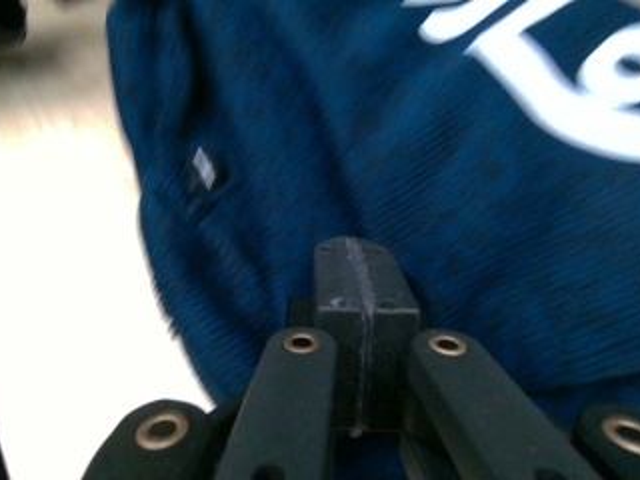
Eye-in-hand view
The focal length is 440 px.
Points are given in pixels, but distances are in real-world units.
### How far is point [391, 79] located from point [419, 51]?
Point [419, 51] lies at a distance from point [391, 79] of about 0.7 inches.

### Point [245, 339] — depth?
Point [245, 339] appears at a camera distance of 4.6 inches.

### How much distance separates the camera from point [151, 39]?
Point [151, 39] lies at roughly 7.4 inches from the camera.

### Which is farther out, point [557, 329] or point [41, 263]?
Between point [557, 329] and point [41, 263], the object deeper in the scene is point [41, 263].

